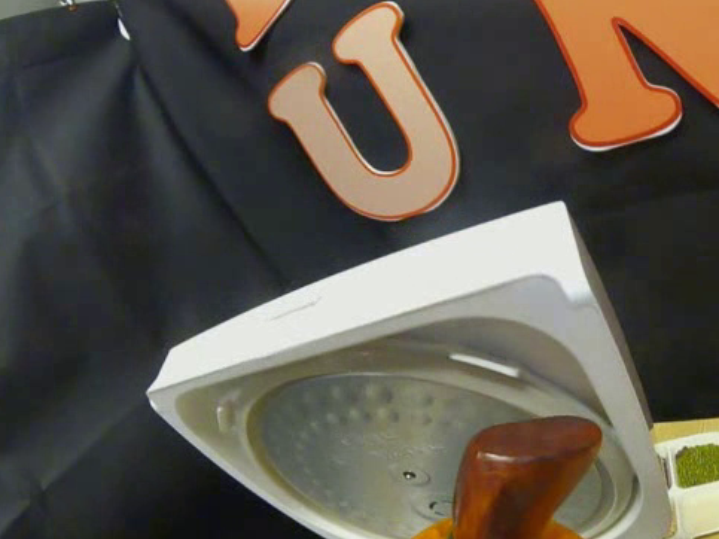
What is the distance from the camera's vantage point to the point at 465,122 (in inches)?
20.68

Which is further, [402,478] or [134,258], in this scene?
[134,258]

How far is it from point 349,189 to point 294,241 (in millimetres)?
198

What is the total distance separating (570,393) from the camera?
145 mm

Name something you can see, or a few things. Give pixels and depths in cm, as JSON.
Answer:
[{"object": "brown handle", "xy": [512, 493], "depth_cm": 8.3}, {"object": "open lid", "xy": [423, 411], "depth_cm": 18.0}]

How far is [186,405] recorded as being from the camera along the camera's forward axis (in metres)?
0.213

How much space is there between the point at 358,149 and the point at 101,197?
20.41 inches

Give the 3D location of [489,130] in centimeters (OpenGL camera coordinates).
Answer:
(13.9, 18.2, -51.0)

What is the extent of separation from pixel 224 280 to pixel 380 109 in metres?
0.510

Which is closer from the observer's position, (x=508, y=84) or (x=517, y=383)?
(x=517, y=383)

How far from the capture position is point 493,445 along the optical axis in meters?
0.087

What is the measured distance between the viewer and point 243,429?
22.0 cm

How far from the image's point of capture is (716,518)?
30.3 cm

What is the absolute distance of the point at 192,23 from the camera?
75.6 centimetres

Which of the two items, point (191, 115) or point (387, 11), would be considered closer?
point (387, 11)

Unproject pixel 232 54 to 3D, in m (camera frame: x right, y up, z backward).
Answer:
(-0.239, 0.409, -0.725)

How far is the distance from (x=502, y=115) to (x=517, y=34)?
10.6 cm

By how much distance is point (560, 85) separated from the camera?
42.9 centimetres
